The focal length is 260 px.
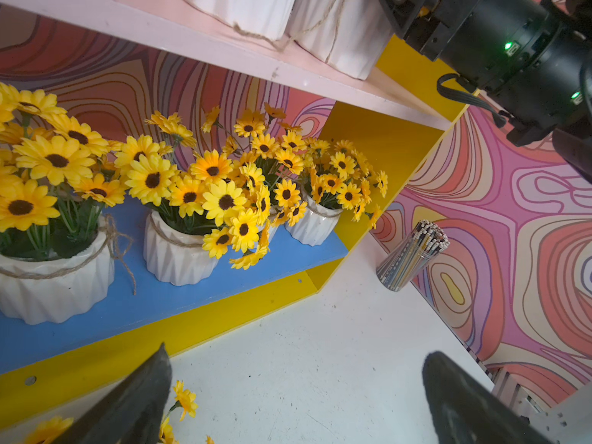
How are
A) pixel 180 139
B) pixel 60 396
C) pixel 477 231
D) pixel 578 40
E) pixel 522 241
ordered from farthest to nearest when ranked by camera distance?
pixel 477 231
pixel 522 241
pixel 60 396
pixel 180 139
pixel 578 40

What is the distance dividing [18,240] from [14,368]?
0.337ft

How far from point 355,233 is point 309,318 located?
0.627 ft

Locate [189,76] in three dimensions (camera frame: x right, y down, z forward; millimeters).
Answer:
(-210, -269, 505)

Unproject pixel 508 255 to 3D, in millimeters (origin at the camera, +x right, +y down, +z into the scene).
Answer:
(534, 77, 648)

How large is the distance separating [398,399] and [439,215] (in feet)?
1.59

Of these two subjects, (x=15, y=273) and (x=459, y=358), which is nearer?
(x=15, y=273)

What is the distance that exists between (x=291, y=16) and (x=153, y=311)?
0.30m

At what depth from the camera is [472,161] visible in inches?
26.85

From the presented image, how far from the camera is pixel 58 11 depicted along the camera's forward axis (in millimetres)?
95

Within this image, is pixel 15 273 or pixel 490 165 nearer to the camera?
pixel 15 273

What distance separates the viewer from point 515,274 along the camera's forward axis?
25.31 inches

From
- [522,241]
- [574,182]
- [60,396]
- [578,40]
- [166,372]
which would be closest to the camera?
[166,372]

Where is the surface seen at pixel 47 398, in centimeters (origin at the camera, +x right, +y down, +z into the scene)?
(-28.7, 19.0, 29.7)

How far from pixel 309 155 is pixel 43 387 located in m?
0.43

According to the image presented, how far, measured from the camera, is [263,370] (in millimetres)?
427

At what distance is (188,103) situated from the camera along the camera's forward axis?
1.758ft

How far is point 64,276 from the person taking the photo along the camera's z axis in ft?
0.68

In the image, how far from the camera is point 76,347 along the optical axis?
0.789ft

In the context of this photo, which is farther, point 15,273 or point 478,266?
point 478,266

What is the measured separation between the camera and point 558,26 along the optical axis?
183 millimetres

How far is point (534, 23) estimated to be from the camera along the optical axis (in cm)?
18.3

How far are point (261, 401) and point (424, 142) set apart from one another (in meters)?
0.44
